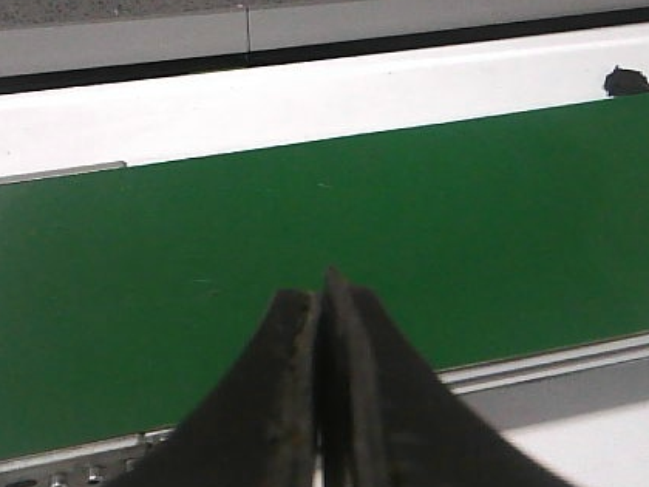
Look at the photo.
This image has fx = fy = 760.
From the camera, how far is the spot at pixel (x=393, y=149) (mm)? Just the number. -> 412
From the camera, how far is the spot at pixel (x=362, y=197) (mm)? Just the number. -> 390
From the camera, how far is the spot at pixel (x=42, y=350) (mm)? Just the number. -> 330
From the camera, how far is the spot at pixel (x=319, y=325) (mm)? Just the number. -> 109
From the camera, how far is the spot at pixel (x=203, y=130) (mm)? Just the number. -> 516
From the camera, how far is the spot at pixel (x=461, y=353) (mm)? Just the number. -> 336
